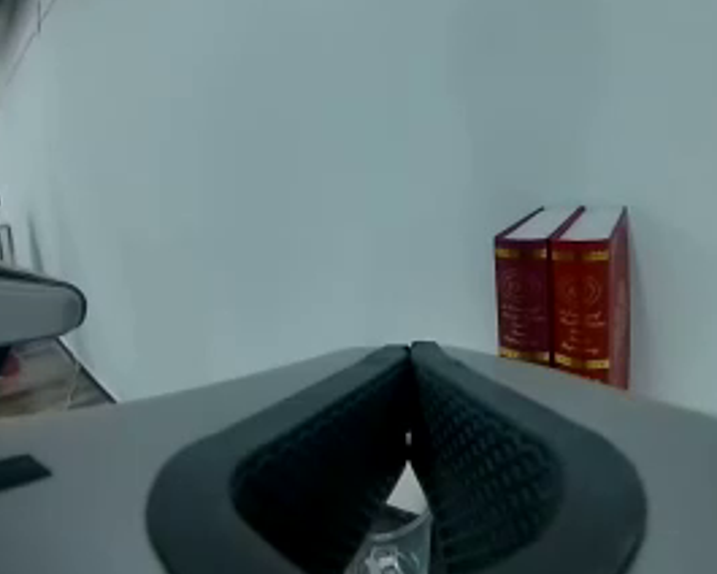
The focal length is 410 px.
Say which is nearer to the lens: the spot at pixel (258, 310) or the spot at pixel (296, 220).
Answer:
spot at pixel (296, 220)
Say which is nearer to the lens: the spot at pixel (123, 112) or the spot at pixel (79, 93).
Answer:
spot at pixel (123, 112)
Say which is nearer to the lens: the spot at pixel (477, 196) or the spot at pixel (239, 47).
Answer:
spot at pixel (477, 196)
how far apart the spot at pixel (258, 310) and the spot at pixel (477, 196)
Use millimetres. Number only.
Answer:
547
how far apart the spot at pixel (577, 6) and the spot at pixel (296, 220)
Use millimetres. Number only.
Answer:
567
